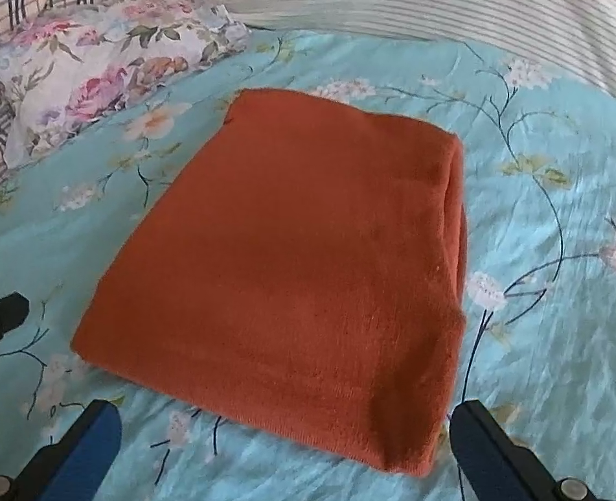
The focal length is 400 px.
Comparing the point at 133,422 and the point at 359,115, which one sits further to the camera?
the point at 359,115

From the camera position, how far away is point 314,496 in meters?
0.177

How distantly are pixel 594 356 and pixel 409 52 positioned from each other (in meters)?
0.432

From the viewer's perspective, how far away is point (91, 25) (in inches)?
19.41

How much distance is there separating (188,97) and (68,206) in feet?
0.746

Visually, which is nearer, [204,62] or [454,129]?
[454,129]

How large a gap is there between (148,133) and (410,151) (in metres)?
0.335

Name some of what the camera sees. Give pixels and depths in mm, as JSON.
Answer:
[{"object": "sheet", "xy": [612, 381], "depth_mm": 188}]

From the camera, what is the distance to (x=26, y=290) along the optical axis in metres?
0.300

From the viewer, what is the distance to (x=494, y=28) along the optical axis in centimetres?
42.2

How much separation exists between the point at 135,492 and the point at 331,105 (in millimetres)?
357

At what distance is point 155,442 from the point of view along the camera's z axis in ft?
0.650

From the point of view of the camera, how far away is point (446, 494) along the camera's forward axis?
0.171m

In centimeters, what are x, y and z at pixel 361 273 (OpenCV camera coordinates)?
(3.0, 1.3, 22.7)

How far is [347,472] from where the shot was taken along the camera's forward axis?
7.29 inches

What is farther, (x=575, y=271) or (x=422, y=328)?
(x=575, y=271)

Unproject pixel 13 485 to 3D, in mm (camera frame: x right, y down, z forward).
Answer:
(-63, 49, 57)

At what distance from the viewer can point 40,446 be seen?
0.192 meters
